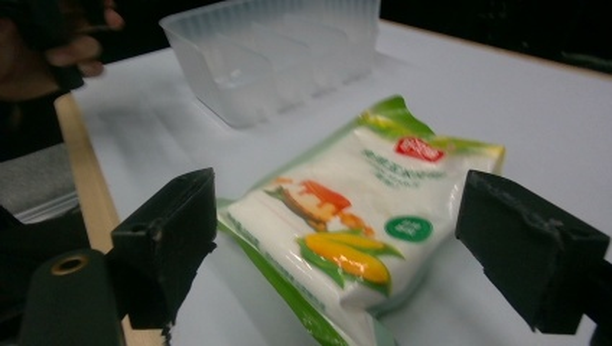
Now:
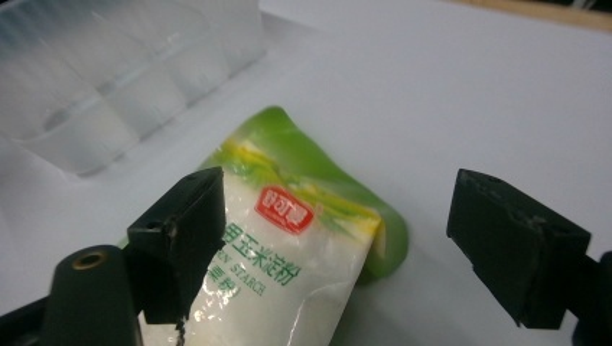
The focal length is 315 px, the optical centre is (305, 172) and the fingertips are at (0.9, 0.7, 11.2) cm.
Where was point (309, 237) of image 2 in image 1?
[444, 162]
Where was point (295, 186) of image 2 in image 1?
[425, 137]
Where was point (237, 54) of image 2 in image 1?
[353, 68]
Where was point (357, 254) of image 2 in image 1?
[490, 163]
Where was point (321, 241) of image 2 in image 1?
[456, 162]
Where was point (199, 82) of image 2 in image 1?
[325, 82]
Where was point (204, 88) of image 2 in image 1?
[327, 86]
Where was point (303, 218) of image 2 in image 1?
[436, 154]
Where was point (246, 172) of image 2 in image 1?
[381, 130]
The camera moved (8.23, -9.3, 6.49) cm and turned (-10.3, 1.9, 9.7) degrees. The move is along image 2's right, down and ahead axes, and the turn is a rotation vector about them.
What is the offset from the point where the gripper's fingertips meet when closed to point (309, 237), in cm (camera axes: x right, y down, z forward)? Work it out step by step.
Same point in image 1: (444, 162)
Lens distortion: small
Corrected for the turn = (444, 162) rotated by (10.3, -1.9, -9.7) degrees = (427, 82)
Disparity in y = 82 - 237 = -155 px
Pixels from centre = 82 - 172 = -90 px
Depth = (focal length · move down - pixels from centre · move ahead) / disparity = (315 · (-9.3) - (-90) · 6.49) / (-155) = (-2929.5 - (-584.1)) / (-155) = -2345.4 / (-155) = 15.1 cm
Right of the camera = (x - centre x) · depth / focal length = (309 - 305) · 15.1 / 315 = 0.2 cm
Down from the camera = (y - centre y) · depth / focal length = (237 - 172) · 15.1 / 315 = 3.1 cm
Offset = (right, down, depth) - fingertips = (0.2, 3.1, 15.1) - (0.9, 0.7, 11.2) = (-0.7, 2.4, 3.9) cm
Between the fingers? no
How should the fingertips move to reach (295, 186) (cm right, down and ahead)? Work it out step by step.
Same point in image 1: (425, 137)
Lens distortion: small
Corrected for the turn = (425, 137) rotated by (10.3, -1.9, -9.7) degrees = (405, 59)
Disparity in y = 59 - 186 = -127 px
Pixels from centre = 59 - 172 = -113 px
Depth = (focal length · move down - pixels from centre · move ahead) / disparity = (315 · (-9.3) - (-113) · 6.49) / (-127) = (-2929.5 - (-733.37)) / (-127) = -2196.13 / (-127) = 17.3 cm
Right of the camera = (x - centre x) · depth / focal length = (295 - 305) · 17.3 / 315 = -0.5 cm
Down from the camera = (y - centre y) · depth / focal length = (186 - 172) · 17.3 / 315 = 0.8 cm
Offset = (right, down, depth) - fingertips = (-0.5, 0.8, 17.3) - (0.9, 0.7, 11.2) = (-1.4, 0.1, 6.1) cm
Between the fingers? no
